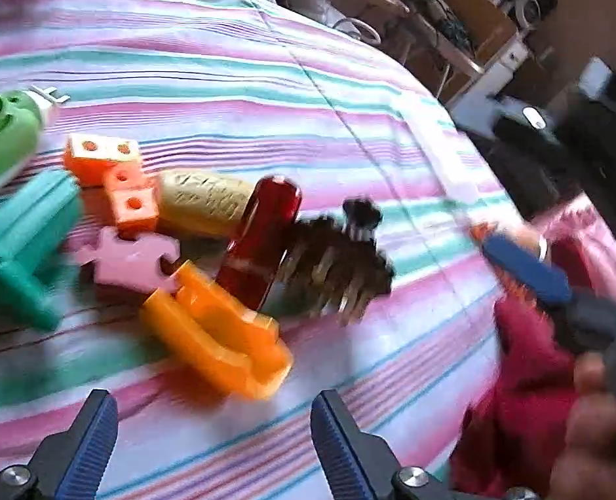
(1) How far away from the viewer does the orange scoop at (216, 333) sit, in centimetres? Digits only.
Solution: 17.4
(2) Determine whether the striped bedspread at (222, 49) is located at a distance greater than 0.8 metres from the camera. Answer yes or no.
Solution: no
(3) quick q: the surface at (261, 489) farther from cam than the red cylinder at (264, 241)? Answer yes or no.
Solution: no
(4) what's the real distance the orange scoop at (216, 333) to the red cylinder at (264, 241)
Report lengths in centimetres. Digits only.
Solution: 4.9
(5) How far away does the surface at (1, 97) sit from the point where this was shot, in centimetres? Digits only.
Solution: 14.7
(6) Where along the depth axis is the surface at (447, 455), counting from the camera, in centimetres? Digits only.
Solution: 23.0
